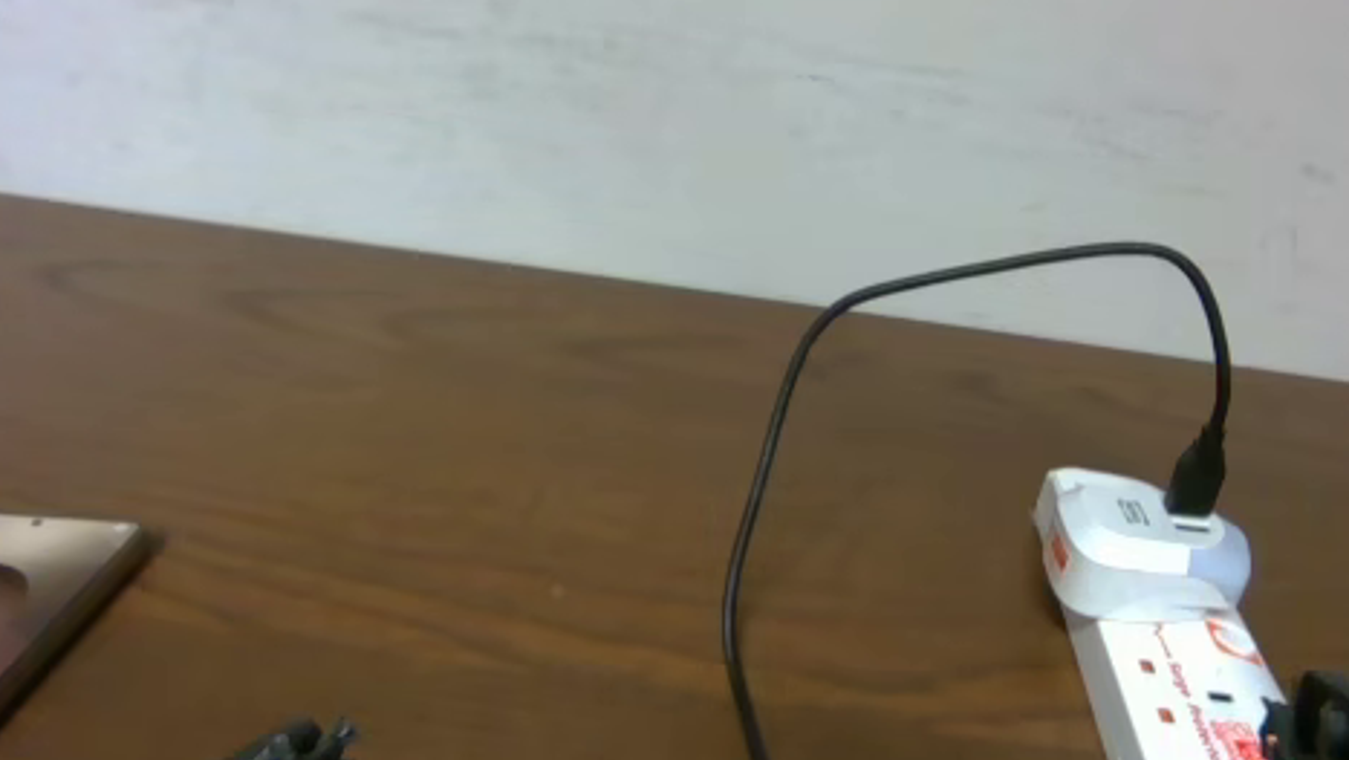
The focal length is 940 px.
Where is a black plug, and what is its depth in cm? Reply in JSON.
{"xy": [1197, 484], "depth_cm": 34.5}
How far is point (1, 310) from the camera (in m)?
0.491
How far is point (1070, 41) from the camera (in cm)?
53.2
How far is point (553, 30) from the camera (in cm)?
54.5
